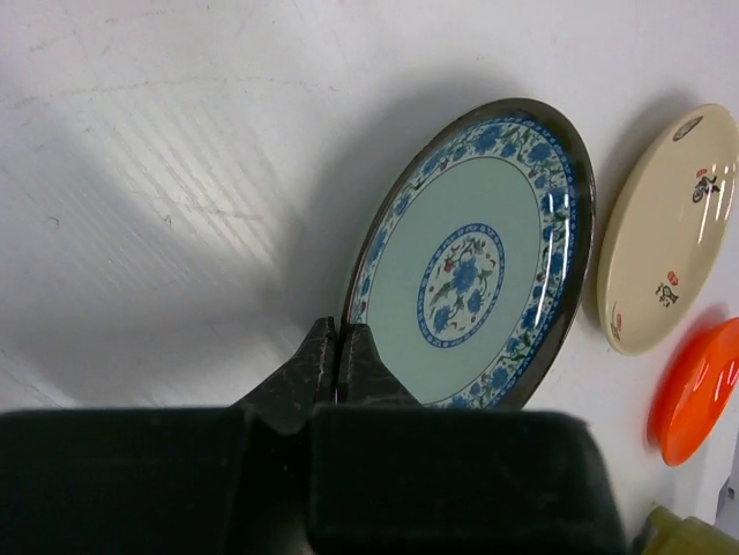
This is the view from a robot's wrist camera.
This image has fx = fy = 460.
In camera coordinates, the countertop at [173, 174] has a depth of 118 millimeters.
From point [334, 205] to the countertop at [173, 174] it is 50 millimeters.
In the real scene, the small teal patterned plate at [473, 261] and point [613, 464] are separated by 298 millimeters, point to point.
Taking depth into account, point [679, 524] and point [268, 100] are 586 millimeters apart.
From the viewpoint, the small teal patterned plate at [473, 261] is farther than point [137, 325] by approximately 64 millimeters.
